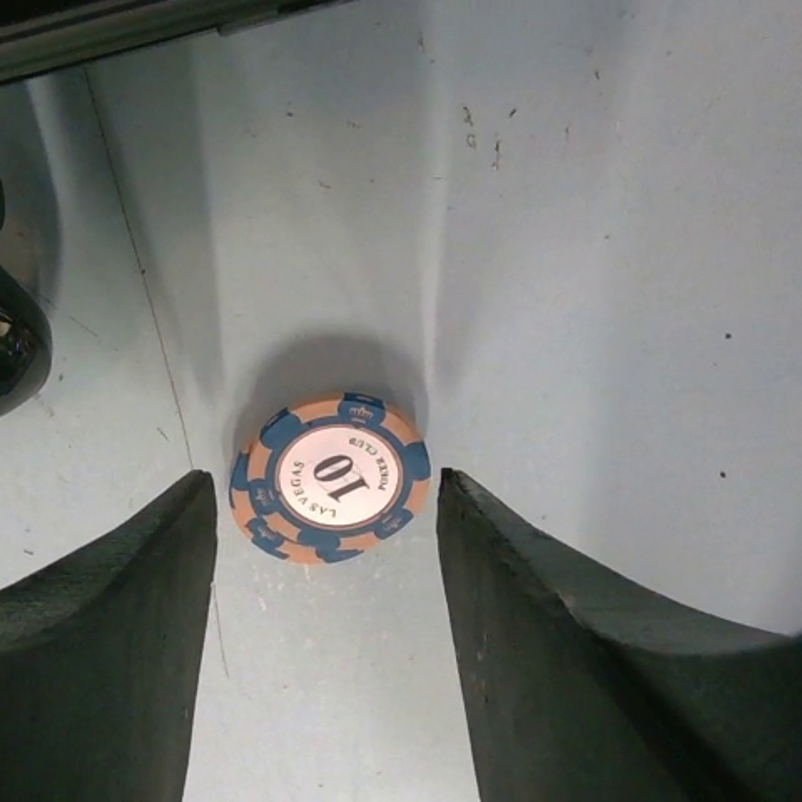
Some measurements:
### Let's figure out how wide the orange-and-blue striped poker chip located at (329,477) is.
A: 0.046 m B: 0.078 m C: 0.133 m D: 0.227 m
A

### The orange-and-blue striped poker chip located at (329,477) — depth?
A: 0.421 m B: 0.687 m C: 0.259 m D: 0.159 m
D

